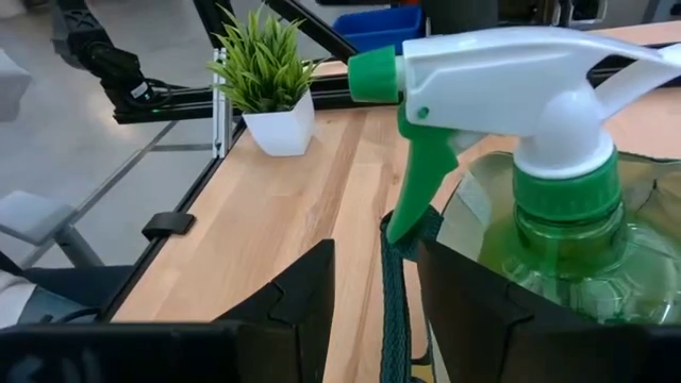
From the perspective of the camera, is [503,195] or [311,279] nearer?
[311,279]

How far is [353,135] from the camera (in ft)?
1.472

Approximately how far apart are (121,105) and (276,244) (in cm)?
45.4

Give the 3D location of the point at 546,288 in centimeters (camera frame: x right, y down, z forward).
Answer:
(8.1, 3.7, 13.6)

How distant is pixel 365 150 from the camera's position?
0.420 meters

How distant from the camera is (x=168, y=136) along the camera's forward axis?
2373 millimetres

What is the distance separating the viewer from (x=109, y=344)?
3.6cm

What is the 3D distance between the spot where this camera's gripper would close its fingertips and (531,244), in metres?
0.070

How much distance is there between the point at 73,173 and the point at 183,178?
0.882m

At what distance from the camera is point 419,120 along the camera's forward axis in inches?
4.14

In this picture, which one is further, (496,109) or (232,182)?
(232,182)

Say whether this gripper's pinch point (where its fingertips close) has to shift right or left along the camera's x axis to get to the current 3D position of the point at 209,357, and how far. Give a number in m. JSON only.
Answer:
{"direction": "left", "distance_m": 0.024}

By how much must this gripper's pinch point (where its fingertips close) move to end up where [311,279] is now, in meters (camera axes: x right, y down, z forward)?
(-0.017, 0.000, -0.033)

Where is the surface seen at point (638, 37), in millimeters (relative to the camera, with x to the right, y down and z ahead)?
(397, -209, 458)

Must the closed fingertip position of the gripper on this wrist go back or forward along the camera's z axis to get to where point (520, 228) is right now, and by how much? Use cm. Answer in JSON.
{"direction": "forward", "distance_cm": 2.7}

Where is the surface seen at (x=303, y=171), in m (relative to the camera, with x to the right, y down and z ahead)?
(-0.045, -0.027, 0.414)

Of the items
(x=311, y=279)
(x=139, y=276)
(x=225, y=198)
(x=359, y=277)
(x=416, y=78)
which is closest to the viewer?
(x=311, y=279)

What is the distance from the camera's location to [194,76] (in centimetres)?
254.6

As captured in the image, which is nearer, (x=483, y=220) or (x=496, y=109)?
(x=496, y=109)

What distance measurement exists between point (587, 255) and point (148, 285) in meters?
0.351

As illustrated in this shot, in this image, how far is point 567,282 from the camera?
5.33 inches

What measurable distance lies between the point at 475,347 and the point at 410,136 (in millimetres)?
66

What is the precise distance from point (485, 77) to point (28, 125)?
398.2 centimetres

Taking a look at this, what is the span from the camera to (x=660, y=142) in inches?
13.20

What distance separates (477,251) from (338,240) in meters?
0.188

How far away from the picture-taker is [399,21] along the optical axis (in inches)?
81.43

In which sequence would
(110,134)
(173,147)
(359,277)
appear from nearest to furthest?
(359,277) < (173,147) < (110,134)
